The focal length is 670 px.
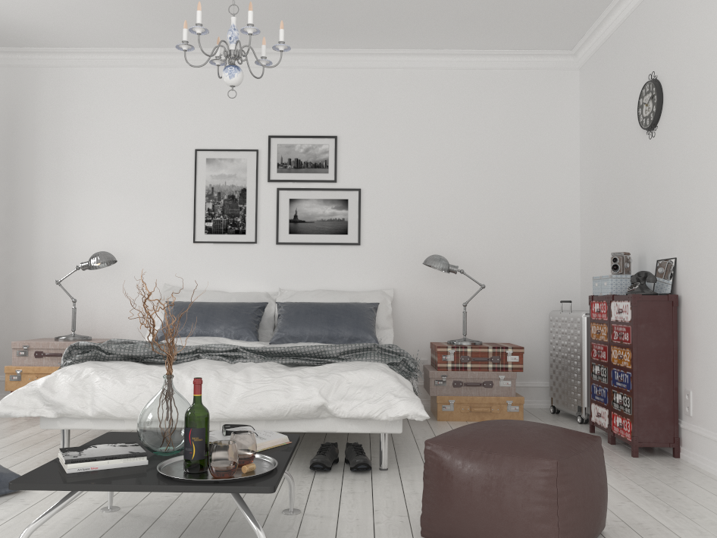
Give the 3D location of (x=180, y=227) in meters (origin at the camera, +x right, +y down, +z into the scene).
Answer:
(-1.53, -0.36, 5.77)

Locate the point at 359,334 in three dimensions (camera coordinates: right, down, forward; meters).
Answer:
(0.01, 0.49, 5.02)

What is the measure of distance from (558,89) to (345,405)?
12.4 feet

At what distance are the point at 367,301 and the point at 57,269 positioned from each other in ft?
8.82

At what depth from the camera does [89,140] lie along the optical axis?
582cm

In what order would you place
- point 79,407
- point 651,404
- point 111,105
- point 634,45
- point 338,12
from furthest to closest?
point 111,105
point 338,12
point 634,45
point 651,404
point 79,407

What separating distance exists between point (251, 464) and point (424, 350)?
363 cm

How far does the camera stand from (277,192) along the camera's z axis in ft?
18.9

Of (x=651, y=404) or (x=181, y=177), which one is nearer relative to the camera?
(x=651, y=404)

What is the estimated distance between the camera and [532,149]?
5.78 m

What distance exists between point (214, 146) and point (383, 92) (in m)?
1.54

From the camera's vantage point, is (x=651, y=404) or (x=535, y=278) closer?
(x=651, y=404)

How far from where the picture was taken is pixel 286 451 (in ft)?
8.21

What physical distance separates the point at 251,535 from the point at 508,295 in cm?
371

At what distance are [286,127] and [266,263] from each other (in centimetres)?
119

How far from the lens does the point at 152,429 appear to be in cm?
235

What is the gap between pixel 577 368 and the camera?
4.96 meters

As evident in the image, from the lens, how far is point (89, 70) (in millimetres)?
5845

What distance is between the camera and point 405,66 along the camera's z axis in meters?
5.80

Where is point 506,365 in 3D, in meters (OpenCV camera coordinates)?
(1.10, 0.71, 4.99)

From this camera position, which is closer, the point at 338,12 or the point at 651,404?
the point at 651,404

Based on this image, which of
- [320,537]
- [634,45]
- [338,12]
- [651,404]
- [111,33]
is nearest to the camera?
[320,537]

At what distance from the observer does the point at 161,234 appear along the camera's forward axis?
577 cm
